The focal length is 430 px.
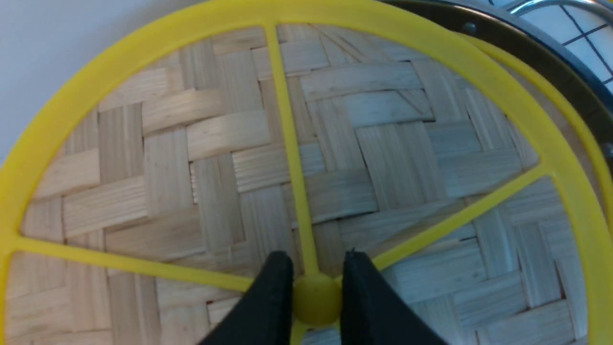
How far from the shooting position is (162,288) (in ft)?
0.416

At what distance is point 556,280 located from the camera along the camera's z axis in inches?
5.34

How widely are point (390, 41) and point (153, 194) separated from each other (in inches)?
3.85

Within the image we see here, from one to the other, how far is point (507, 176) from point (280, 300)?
0.306 feet

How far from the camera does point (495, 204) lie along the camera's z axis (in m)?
0.140

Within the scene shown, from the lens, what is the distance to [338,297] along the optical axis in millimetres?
114

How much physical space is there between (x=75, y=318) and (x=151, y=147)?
5.7 centimetres

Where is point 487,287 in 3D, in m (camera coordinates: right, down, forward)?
(0.054, 0.033, 0.130)

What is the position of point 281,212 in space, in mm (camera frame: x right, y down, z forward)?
(-8, 10, 133)

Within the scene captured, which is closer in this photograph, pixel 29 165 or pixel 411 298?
pixel 411 298

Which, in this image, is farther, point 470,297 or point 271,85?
point 271,85

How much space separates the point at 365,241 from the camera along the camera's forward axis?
0.427 feet

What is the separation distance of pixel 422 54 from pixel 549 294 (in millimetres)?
90

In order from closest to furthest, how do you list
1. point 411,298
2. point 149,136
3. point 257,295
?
1. point 257,295
2. point 411,298
3. point 149,136

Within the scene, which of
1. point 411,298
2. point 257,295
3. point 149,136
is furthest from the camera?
point 149,136

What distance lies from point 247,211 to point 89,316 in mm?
55

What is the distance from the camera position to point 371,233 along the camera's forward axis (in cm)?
13.1

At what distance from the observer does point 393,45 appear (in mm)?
157

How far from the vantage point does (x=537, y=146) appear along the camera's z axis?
5.80 inches

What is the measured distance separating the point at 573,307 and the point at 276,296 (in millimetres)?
100

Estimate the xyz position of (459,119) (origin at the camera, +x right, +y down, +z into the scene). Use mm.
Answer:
(52, -20, 148)

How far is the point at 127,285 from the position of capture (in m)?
0.128
